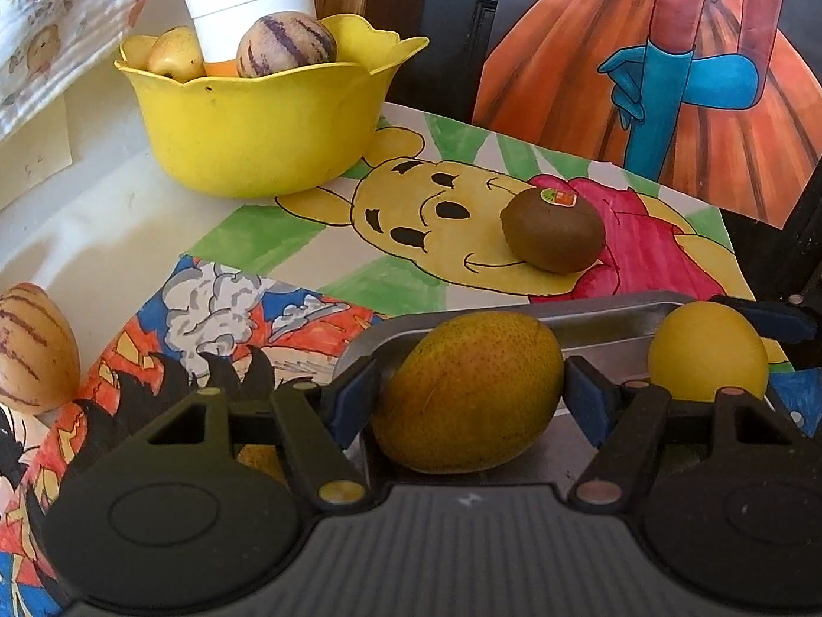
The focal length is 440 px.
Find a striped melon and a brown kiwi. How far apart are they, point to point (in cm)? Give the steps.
Striped melon: at (287, 44), depth ≈ 17.9 cm
Brown kiwi: at (553, 229), depth ≈ 24.6 cm
Difference across the image ≈ 16.0 cm
Depth difference = 24.6 − 17.9 = 6.7 cm
Total distance = √(difference across the image² + depth difference²) = √(16.0² + 6.7²) = 17.3 cm
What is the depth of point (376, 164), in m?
0.337
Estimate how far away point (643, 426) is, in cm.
7.8
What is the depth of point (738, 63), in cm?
51.4
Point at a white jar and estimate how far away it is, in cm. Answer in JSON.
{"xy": [253, 2], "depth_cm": 18.9}
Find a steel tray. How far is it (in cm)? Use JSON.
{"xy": [608, 315], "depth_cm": 21.5}
